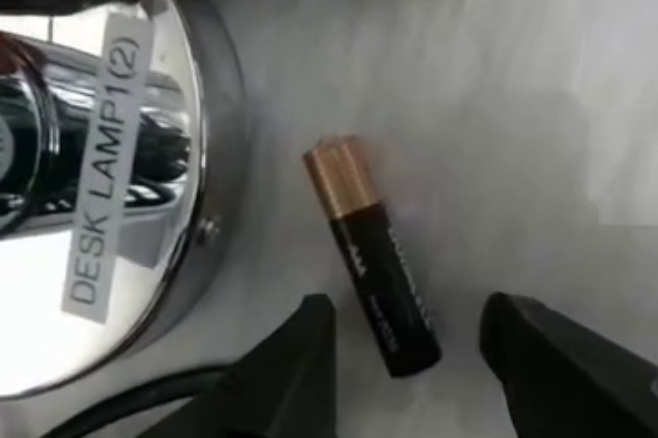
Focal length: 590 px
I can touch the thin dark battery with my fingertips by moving 0.9cm left, 1.0cm up and 0.1cm back.
